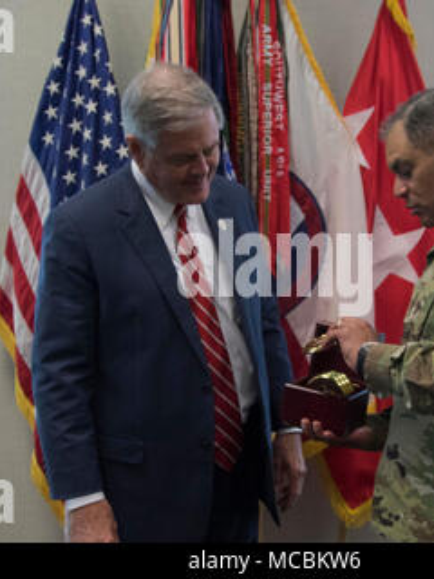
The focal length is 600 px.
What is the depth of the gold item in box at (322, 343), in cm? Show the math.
Edges: (305, 354), (336, 339)
Real size ≈ 7.5 cm
Size in the image = √((336 − 305)² + (354 − 339)²) = 34 px
Depth = focal length × real size ÷ size in the image = 600 × 7.5 ÷ 34 = 132.4 cm
